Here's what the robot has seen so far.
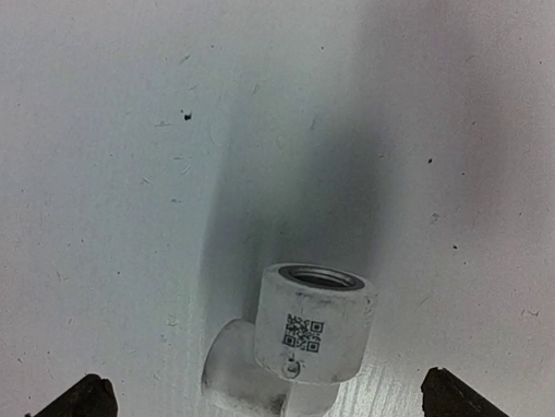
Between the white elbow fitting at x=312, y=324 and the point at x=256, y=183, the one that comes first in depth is the white elbow fitting at x=312, y=324.
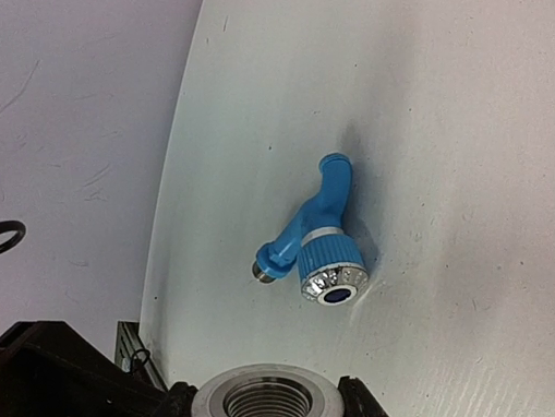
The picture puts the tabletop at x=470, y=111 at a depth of 0.17 m.
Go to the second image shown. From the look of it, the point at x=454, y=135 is 0.18 m from the camera.
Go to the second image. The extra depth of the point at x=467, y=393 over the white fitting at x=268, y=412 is 0.06 m.
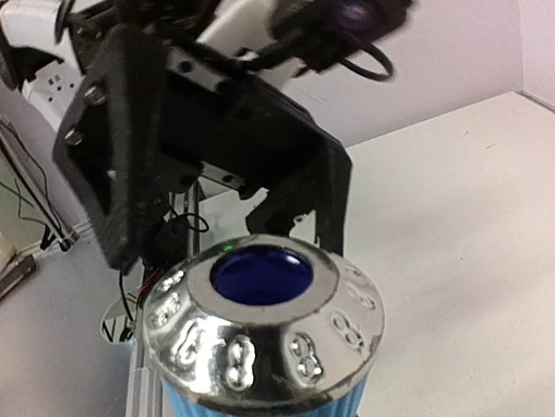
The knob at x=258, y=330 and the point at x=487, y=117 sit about 0.73 m from each other.
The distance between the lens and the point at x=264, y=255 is 0.07 m.
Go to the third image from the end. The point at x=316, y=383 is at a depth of 0.10 m.
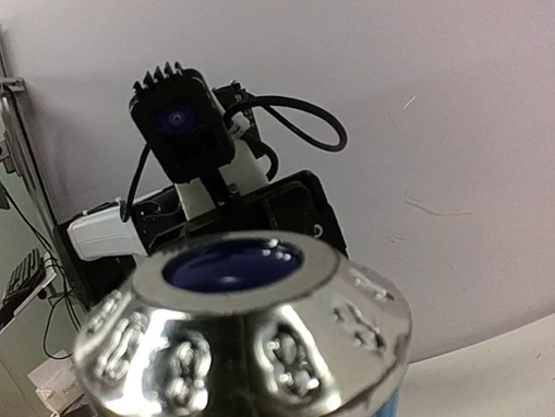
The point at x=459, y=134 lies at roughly 0.54 m from the camera.
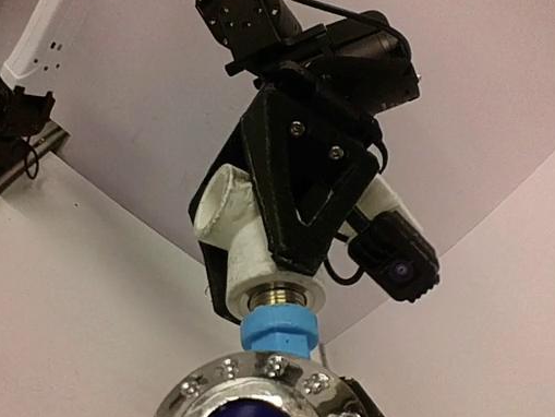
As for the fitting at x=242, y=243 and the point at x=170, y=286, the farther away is the point at x=170, y=286.
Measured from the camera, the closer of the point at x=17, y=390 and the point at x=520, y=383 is the point at x=17, y=390.
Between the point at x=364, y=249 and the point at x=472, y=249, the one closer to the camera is the point at x=364, y=249.
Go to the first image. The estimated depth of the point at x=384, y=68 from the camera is 0.13 m.
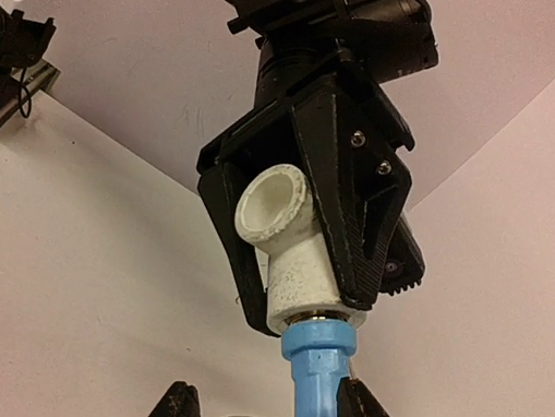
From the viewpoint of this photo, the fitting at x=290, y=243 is 0.13 m away.
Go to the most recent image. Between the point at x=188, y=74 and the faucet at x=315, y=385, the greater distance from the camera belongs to the point at x=188, y=74.
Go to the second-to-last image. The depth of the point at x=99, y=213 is 0.59 m.
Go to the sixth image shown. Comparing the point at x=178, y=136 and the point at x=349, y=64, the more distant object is the point at x=178, y=136.
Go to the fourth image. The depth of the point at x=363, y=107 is 0.55 m.
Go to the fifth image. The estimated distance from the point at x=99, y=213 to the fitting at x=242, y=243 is 0.54 m.
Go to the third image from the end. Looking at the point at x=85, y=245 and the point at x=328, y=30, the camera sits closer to the point at x=85, y=245.
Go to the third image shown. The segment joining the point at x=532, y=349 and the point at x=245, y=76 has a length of 0.36 m.
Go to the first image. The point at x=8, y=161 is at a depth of 0.20 m.
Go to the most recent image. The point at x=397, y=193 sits 0.16 m from the camera.
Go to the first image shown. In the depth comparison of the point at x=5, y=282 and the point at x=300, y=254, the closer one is the point at x=300, y=254.
